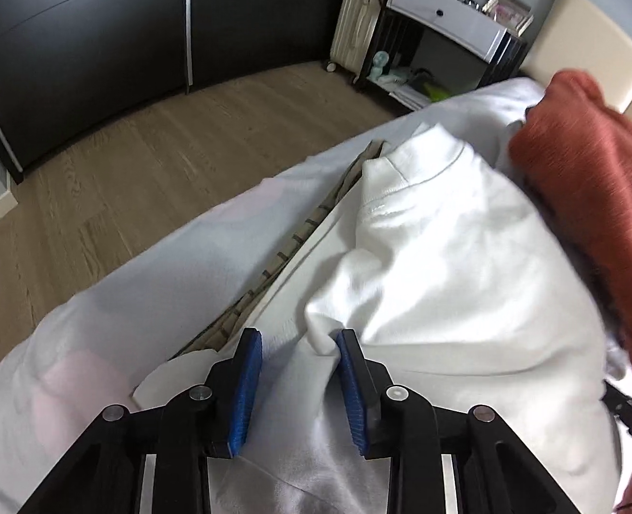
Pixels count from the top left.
When the surface at column 168, row 165 and the surface at column 364, row 125 are compared by distance to the camera, the closer is the surface at column 168, row 165.
The straight-line distance between the surface at column 415, row 333 and the surface at column 168, row 165 is 83 cm.
The vector from the surface at column 173, row 215 to the surface at column 516, row 277 has a length of 71 cm.
Of the surface at column 376, row 81 and the surface at column 415, row 333, the more distant from the viewpoint is the surface at column 376, row 81.
The camera is separated from the surface at column 516, row 277 by 15 cm.
The z-distance from the camera to the surface at column 139, row 71 is 71 cm.
The camera sees the surface at column 173, row 215 at a depth of 67 cm.
